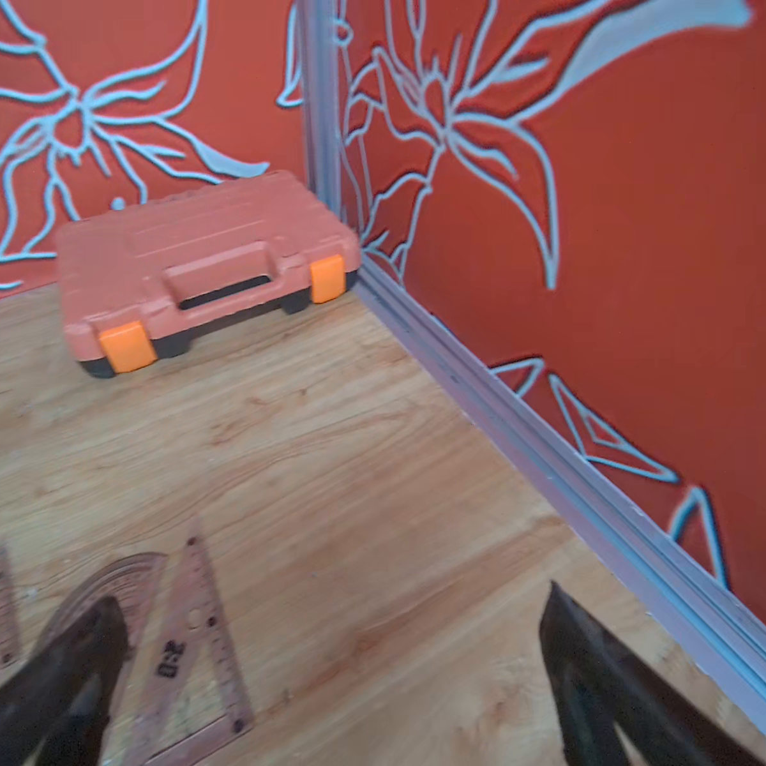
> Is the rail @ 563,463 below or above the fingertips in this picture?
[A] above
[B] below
A
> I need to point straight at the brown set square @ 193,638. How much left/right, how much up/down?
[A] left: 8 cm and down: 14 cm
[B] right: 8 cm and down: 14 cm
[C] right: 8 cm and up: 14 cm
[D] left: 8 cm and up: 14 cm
A
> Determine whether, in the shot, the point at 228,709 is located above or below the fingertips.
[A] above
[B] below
B
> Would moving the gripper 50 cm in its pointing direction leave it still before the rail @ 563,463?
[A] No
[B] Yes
A
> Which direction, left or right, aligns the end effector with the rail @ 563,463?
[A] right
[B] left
A
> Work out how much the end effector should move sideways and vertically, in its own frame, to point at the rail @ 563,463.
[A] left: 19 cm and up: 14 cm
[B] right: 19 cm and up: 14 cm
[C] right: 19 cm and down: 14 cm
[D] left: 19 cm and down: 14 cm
C
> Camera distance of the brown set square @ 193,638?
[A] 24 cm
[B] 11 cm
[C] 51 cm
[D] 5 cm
A
